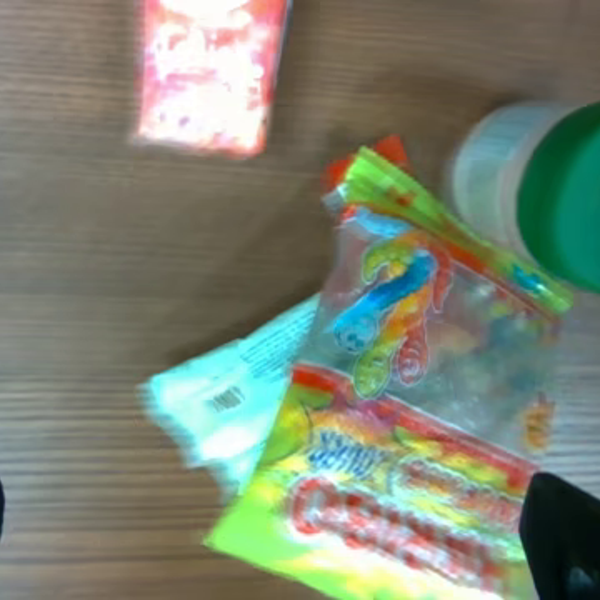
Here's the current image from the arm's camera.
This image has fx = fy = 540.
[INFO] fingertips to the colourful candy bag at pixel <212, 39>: 16.6 cm
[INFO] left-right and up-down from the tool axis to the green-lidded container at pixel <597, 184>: 11.0 cm to the right, 3.2 cm up
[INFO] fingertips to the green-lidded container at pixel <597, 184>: 15.6 cm
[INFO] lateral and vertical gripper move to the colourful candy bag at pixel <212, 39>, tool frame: 1.9 cm to the left, 7.6 cm up
